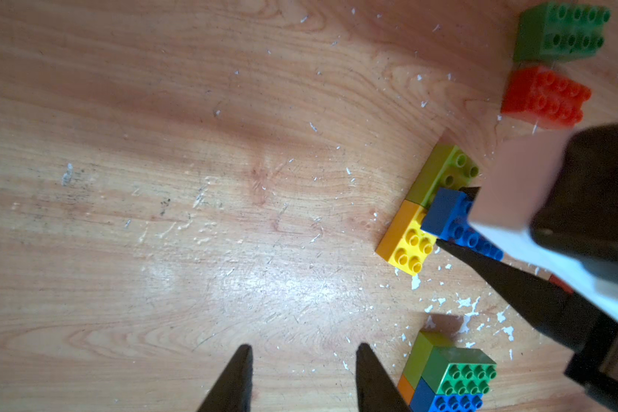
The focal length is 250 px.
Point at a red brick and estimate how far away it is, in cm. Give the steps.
Location: (545, 97)
Edge pixels: (507, 85), (582, 110)
Size in the image = √((582 - 507)² + (110 - 85)²) = 79 px
Physical size ≈ 6.5 cm
Depth = focal length · physical size / size in the image = 250 · 6.5 / 79 = 20.6 cm
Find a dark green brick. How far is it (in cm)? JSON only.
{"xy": [561, 31], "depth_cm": 18.3}
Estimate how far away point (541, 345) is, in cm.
32.4
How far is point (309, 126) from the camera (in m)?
0.168
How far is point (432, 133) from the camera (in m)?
0.197
